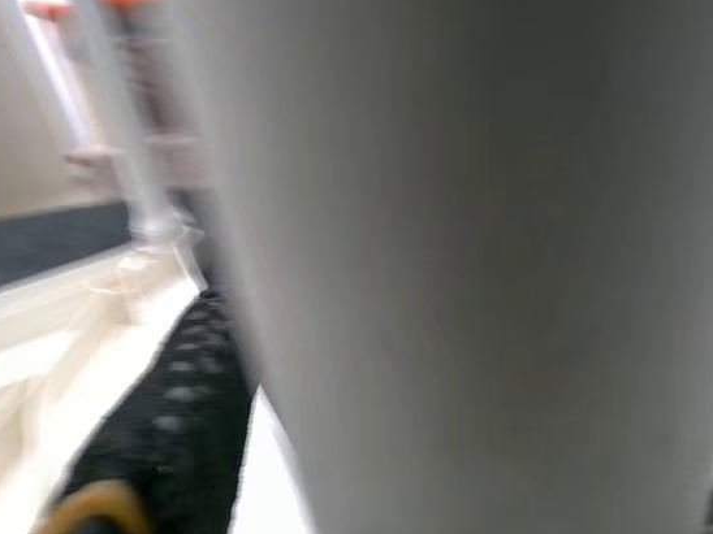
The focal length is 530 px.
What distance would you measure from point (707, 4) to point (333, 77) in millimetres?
31

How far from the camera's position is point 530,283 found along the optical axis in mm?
52

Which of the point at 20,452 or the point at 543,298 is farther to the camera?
the point at 20,452

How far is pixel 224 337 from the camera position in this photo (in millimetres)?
75

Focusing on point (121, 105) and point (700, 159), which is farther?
point (121, 105)

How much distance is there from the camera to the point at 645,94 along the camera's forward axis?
0.046 metres

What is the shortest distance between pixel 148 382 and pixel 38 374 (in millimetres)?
318

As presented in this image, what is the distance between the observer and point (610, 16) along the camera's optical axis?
4.3cm

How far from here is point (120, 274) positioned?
16.59 inches

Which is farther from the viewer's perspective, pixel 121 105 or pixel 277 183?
pixel 121 105

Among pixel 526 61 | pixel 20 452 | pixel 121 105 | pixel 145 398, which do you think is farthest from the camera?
pixel 121 105

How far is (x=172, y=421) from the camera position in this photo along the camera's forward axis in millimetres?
63

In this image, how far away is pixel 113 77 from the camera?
1.238 ft

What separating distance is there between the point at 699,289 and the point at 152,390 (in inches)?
2.52

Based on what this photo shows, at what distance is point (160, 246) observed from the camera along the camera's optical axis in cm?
42.6

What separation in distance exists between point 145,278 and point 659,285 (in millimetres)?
414

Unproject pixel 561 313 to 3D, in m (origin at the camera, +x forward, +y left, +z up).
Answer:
(0.054, -0.021, -0.005)

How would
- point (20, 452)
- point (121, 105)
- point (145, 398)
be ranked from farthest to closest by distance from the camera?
1. point (121, 105)
2. point (20, 452)
3. point (145, 398)

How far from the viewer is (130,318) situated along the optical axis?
0.387 meters

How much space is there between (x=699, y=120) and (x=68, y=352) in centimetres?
38.9

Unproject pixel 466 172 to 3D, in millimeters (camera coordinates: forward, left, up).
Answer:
(48, -10, 9)

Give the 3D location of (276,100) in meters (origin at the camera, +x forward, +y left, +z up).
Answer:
(0.050, 0.008, 0.016)
